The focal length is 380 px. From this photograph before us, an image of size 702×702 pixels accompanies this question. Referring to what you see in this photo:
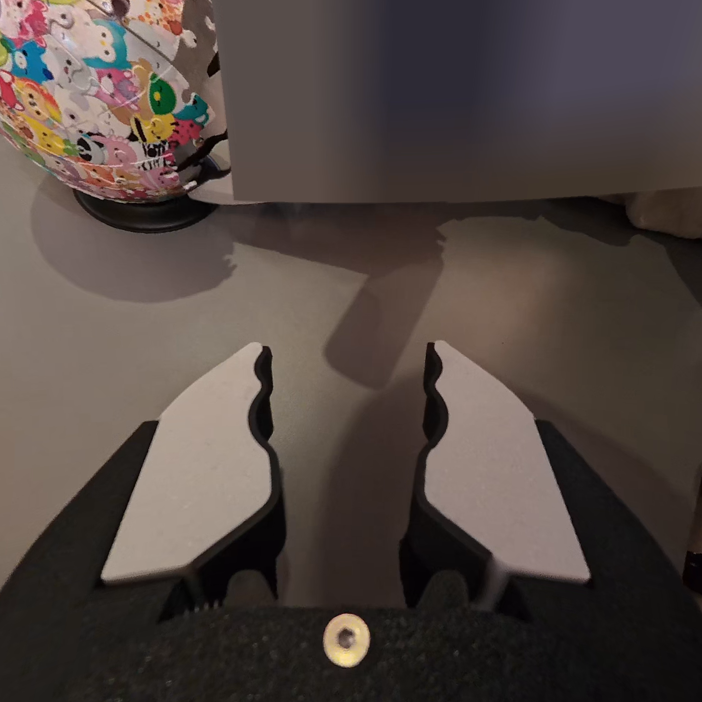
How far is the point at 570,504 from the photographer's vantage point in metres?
0.07

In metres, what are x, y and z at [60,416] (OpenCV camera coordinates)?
(-0.139, 0.032, 0.183)

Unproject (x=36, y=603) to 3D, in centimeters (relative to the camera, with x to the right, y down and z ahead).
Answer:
(-4.6, 3.7, 5.4)

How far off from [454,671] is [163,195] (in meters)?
0.24

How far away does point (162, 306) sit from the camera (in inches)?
8.73

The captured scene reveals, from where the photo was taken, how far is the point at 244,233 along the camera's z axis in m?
0.26

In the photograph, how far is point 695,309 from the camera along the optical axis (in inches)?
12.18

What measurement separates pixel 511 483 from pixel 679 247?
39.3 cm

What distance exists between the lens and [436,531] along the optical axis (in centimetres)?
6.7

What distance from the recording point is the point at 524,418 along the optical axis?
0.09 m

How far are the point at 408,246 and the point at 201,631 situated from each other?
26.6cm

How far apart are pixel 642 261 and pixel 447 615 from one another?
0.38 metres

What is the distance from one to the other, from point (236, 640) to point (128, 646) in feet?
0.04

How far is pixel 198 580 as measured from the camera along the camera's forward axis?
2.34 inches

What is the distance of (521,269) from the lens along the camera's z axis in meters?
0.29

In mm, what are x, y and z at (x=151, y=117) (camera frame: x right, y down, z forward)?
(-86, -100, 174)

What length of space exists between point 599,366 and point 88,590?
0.29 m

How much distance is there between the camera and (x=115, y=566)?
5.9 cm
